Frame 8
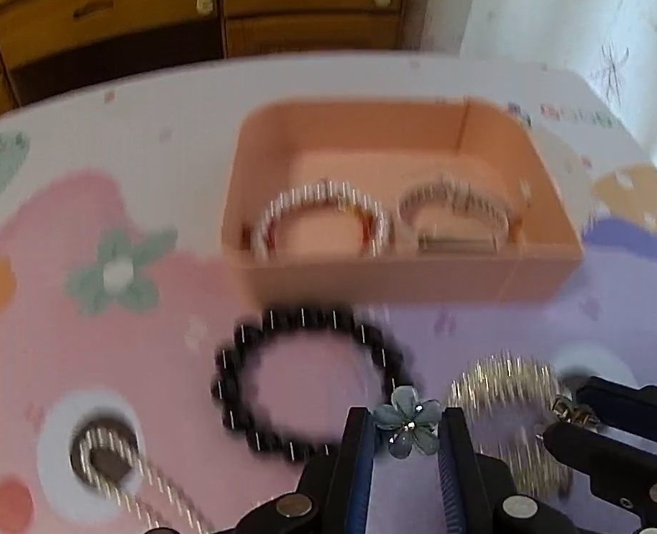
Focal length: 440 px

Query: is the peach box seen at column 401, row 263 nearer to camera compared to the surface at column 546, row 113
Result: yes
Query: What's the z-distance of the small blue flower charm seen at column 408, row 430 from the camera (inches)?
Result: 4.9 in
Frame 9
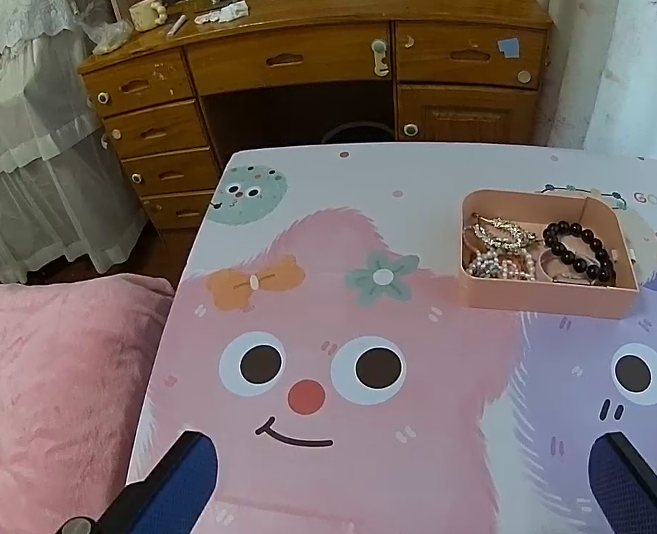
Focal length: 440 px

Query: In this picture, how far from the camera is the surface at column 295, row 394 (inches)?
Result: 15.3 in
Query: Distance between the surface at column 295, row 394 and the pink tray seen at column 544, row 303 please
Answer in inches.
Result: 9.9 in
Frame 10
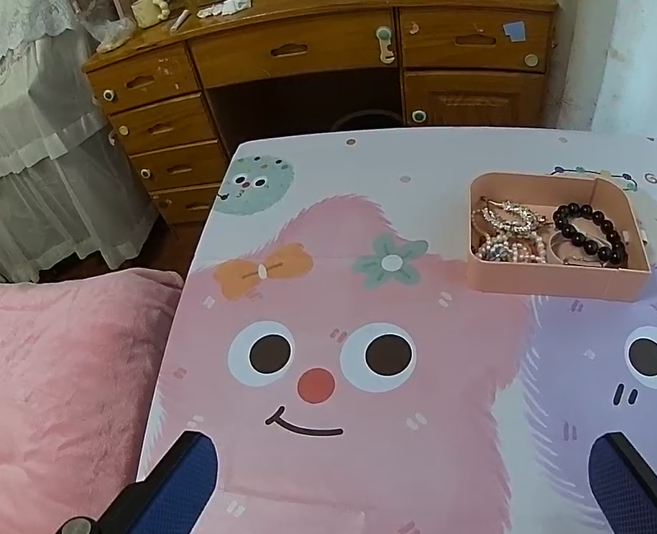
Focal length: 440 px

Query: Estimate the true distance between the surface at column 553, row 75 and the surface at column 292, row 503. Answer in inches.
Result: 39.8 in
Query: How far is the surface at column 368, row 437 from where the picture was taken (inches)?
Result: 13.6 in
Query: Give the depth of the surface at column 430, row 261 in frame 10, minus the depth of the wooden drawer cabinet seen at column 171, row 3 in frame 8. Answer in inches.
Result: -9.2 in
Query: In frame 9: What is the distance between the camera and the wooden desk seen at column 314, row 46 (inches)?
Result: 36.1 in
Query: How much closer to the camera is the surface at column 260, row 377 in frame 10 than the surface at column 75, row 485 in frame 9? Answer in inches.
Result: 4.0 in
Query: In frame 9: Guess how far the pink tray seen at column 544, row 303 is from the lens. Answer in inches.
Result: 15.3 in
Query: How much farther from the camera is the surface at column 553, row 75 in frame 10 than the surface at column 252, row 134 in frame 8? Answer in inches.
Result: 24.2 in
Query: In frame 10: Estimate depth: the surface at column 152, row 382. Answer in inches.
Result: 25.6 in
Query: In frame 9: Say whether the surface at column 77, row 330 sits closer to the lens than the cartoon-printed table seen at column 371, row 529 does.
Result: no
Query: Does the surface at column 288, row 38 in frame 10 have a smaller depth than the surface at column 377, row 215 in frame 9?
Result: no
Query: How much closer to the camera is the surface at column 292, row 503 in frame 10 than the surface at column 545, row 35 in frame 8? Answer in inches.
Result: 4.3 in
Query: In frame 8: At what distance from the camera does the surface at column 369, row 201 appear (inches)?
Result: 10.2 in
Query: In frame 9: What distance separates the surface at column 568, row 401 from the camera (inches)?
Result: 13.3 in
